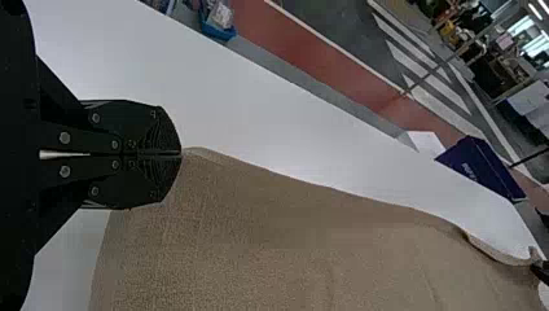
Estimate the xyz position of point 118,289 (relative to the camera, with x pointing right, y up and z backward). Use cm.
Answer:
(-11.0, -9.5, -19.5)

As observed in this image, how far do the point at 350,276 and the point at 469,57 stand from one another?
363.12 inches

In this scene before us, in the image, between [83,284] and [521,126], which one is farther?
[521,126]

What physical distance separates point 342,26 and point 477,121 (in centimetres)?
344.5

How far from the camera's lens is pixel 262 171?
31.4cm

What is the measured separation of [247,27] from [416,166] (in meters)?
1.992

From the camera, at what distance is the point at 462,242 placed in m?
0.497

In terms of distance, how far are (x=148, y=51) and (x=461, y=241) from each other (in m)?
0.586

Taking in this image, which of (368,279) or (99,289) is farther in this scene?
(368,279)

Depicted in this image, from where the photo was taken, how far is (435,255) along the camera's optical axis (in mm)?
428

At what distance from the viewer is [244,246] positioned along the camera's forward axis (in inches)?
10.25

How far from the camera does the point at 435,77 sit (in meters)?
5.188

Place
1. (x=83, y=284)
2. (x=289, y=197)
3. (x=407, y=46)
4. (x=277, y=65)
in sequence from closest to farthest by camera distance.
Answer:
1. (x=83, y=284)
2. (x=289, y=197)
3. (x=277, y=65)
4. (x=407, y=46)

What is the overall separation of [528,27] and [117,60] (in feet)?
31.401

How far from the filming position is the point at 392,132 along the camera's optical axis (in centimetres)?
269.5

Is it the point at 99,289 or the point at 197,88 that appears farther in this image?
the point at 197,88

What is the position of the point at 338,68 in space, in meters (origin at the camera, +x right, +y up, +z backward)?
(0.640, 0.865, -2.807)

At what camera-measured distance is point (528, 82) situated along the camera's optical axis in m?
6.886

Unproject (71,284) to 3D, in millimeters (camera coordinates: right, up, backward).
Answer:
(-136, -87, -186)

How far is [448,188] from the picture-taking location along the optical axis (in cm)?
62.7

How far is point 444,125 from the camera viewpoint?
3870mm

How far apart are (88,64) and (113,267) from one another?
207mm

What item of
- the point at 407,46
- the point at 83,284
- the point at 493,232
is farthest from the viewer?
the point at 407,46
